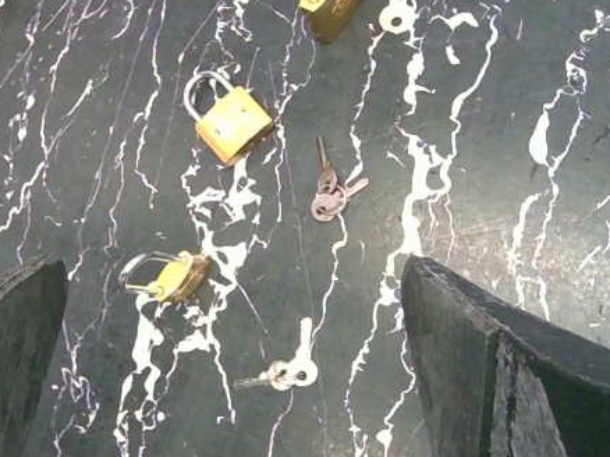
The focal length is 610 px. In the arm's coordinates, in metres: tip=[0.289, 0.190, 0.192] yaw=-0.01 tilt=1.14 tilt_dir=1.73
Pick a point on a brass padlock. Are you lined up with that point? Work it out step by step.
Brass padlock: pixel (233, 124)
Going straight down, the gripper lands at: (359, 311)
Gap right in the picture ~ -0.064 m
Gap up in the picture ~ 0.105 m
Picture right, in the arm's axes = (cos(yaw), sin(yaw)) = (cos(-0.01), sin(-0.01)) = (1.000, -0.010)
Picture up, in the arm's axes = (-sin(yaw), cos(yaw)) = (0.010, 1.000)
Move = gap right * picture right + gap up * picture up = -0.064 * (1.000, -0.010) + 0.105 * (0.010, 1.000) = (-0.063, 0.106) m
Goal = tip + move = (0.289, 0.190) + (-0.063, 0.106) = (0.226, 0.296) m
Distance to move = sqrt((-0.063)**2 + 0.106**2) = 0.123 m
Lined up (within 0.02 m)? 0.123 >= 0.02, so no
